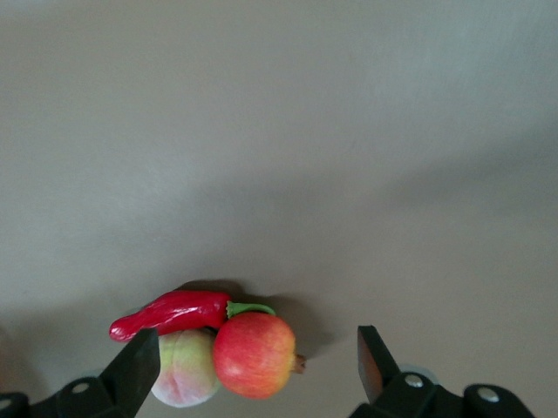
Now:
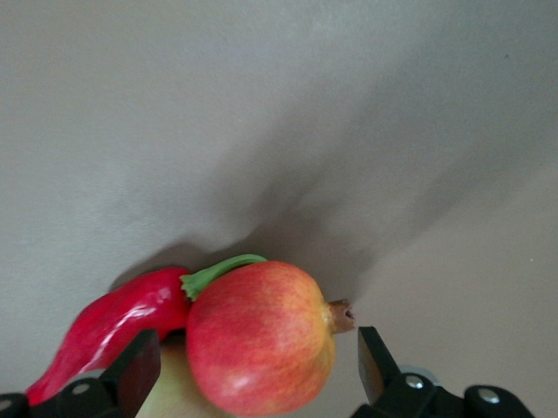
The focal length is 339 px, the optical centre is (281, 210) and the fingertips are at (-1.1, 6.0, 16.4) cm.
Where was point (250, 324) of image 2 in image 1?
[254, 348]
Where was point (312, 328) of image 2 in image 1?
[282, 364]
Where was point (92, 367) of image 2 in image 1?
[162, 327]
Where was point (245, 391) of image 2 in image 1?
[237, 377]
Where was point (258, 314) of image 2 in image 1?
[260, 345]
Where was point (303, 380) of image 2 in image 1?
[266, 385]
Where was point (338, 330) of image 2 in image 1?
[294, 370]
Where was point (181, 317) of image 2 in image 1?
[219, 323]
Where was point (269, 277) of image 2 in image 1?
[273, 328]
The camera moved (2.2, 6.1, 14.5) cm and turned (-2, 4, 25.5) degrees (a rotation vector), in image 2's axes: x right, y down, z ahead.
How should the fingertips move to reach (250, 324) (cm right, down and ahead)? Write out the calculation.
In image 1: (254, 348)
Lens distortion: small
Without the rotation = (254, 348) rotated by (2, -4, -25.5) degrees = (290, 338)
Shift in x = 290 − 250 = 40 px
Pixels from centre = 290 − 281 = 9 px
Depth = (focal length × move right − pixels from centre × move ahead) / shift = (339 × 2.2 − 9 × 14.5) / 40 = (745.8 − 130.5) / 40 = 615.3 / 40 = 15.4 cm
Right of the camera = (x − centre x) × depth / focal length = (250 − 281) × 15.4 / 339 = -1.4 cm
Down from the camera = (y − centre y) × depth / focal length = (324 − 210) × 15.4 / 339 = 5.2 cm
Offset = (right, down, depth) − fingertips = (-1.4, 5.2, 15.4) − (-1.1, 6.0, 16.4) = (-0.3, -0.8, -1.0) cm
Between the fingers? yes
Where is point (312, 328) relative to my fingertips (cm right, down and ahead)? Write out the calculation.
In image 1: (282, 364)
Lens distortion: small, but the shift is too small to rely on once the turn is undone
Depth ≈ 15.7 cm
Right of the camera = (x − centre x) × depth / focal length = (312 − 281) × 15.7 / 339 = 1.4 cm
Down from the camera = (y − centre y) × depth / focal length = (328 − 210) × 15.7 / 339 = 5.5 cm
Offset = (right, down, depth) − fingertips = (1.4, 5.5, 15.7) − (-1.1, 6.0, 16.4) = (2.5, -0.5, -0.7) cm
Between the fingers? maybe
